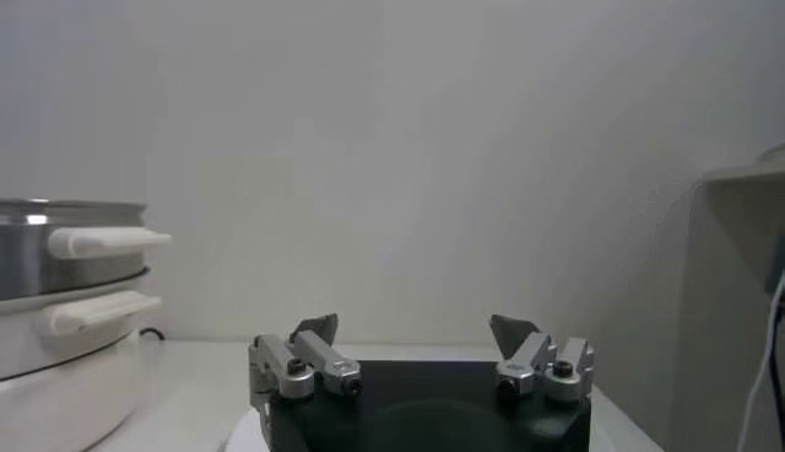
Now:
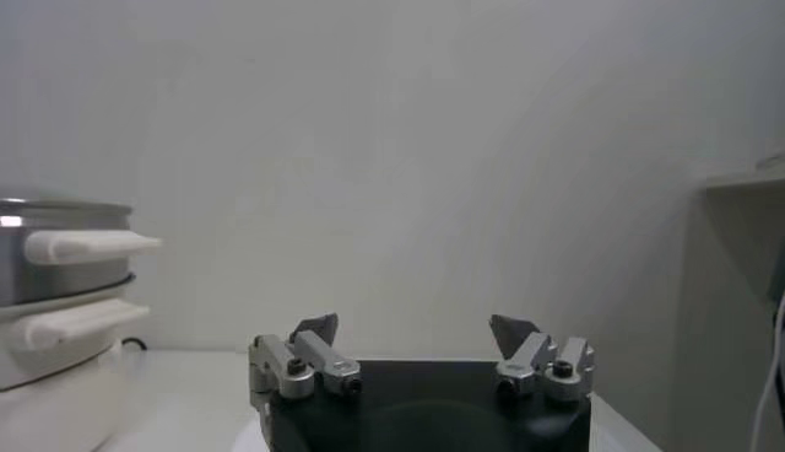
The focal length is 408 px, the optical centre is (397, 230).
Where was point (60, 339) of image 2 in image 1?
[81, 326]
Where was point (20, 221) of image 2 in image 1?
[45, 219]
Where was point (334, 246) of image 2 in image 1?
[339, 241]
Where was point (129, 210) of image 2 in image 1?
[142, 208]
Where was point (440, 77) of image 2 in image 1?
[441, 76]
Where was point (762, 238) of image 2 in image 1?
[765, 232]
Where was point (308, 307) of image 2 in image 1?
[312, 304]
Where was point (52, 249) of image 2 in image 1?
[71, 245]
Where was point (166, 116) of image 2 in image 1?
[178, 117]
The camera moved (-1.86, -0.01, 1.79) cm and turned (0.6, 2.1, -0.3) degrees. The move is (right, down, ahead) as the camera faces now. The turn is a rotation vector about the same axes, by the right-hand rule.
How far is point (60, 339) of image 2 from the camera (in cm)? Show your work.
Same point in image 1: (81, 326)
Lens distortion: small
With the camera's turn undone = (81, 326) rotated by (-0.6, -2.1, 0.3) degrees = (55, 332)
Parallax in y = 332 - 339 = -7 px, too small to triangulate
Depth by eye ~ 27.6 cm
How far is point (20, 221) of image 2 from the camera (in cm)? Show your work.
Same point in image 1: (45, 219)
Lens distortion: small
With the camera's turn undone = (45, 219) rotated by (-0.6, -2.1, 0.3) degrees = (18, 221)
Parallax in x = 18 - 20 = -2 px, too small to triangulate
Depth by eye ~ 27.1 cm
